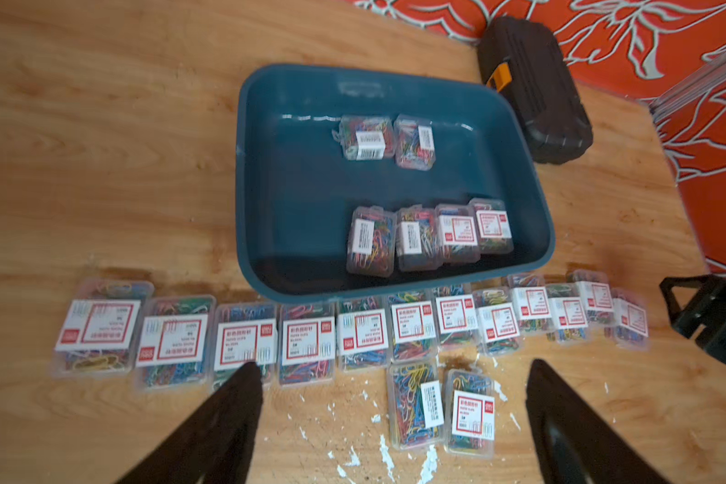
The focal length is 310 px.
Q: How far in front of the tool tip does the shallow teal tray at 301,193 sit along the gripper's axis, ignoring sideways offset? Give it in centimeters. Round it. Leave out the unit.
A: 27
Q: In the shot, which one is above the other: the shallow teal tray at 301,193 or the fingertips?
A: the shallow teal tray at 301,193
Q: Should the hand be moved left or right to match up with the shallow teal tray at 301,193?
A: left
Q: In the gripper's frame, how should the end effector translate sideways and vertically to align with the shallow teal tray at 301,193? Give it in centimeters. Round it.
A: 11 to the left and 7 down
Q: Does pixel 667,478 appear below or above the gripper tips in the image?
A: below
